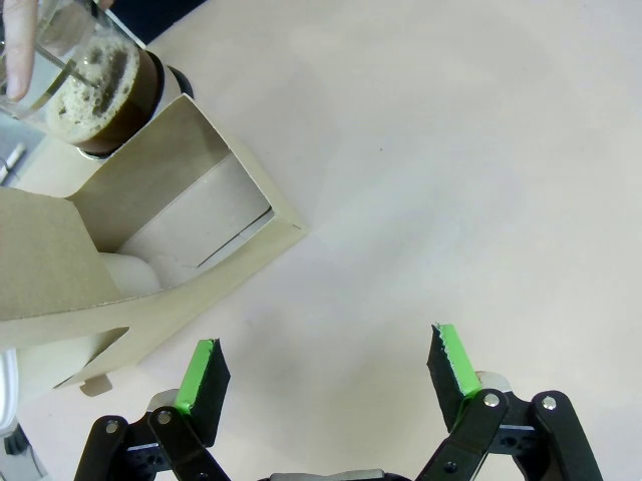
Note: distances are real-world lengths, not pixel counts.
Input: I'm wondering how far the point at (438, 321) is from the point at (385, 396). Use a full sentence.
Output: As the crow flies, the point at (385, 396) to the point at (438, 321) is 6 cm.
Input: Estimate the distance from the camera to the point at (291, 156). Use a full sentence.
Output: The camera sees the point at (291, 156) at a depth of 25 cm.
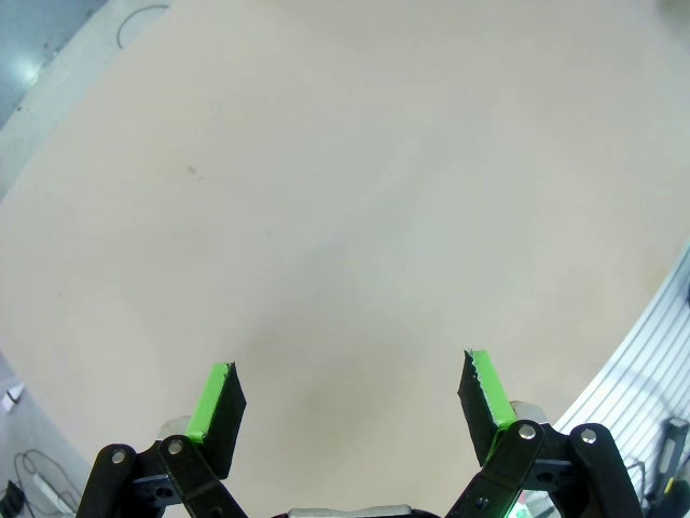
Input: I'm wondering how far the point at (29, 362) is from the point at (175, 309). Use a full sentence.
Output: As the crow flies, the point at (175, 309) to the point at (29, 362) is 21 cm.
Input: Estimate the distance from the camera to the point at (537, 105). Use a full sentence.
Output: The camera sees the point at (537, 105) at a depth of 35 cm.
